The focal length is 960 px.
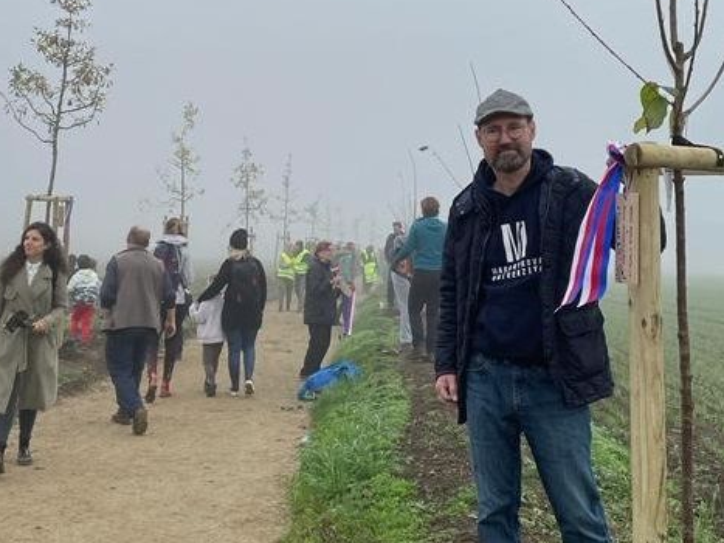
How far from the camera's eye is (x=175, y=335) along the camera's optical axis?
12.9 m

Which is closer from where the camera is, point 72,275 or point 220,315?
point 220,315

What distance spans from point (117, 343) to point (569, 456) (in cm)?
708

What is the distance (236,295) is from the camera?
39.4 ft

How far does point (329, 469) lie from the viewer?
7450mm

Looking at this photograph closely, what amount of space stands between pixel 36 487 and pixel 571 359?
5443 millimetres

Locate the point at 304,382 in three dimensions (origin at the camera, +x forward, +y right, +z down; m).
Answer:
(12.55, -0.76, 1.46)

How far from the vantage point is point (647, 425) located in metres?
2.89

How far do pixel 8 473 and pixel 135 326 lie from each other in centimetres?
224

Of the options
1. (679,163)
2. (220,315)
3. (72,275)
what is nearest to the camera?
(679,163)

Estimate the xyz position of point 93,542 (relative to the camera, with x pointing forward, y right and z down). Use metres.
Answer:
(6.27, -1.79, 1.81)

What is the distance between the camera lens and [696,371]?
16.7 metres

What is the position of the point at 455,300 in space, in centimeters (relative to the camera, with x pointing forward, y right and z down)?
(410, 40, 12)

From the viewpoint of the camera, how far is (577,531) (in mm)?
3617

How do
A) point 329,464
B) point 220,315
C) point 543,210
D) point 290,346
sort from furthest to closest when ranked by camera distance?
point 290,346 → point 220,315 → point 329,464 → point 543,210

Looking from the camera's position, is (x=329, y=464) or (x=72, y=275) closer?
(x=329, y=464)

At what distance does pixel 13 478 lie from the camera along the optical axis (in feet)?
25.8

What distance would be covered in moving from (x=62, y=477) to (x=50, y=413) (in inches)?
122

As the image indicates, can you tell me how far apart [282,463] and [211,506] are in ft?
5.11

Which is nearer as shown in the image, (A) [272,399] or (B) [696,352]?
(A) [272,399]

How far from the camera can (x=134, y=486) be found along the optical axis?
7.76 meters

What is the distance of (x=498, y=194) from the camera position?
3.85 metres

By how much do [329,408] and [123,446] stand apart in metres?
2.61
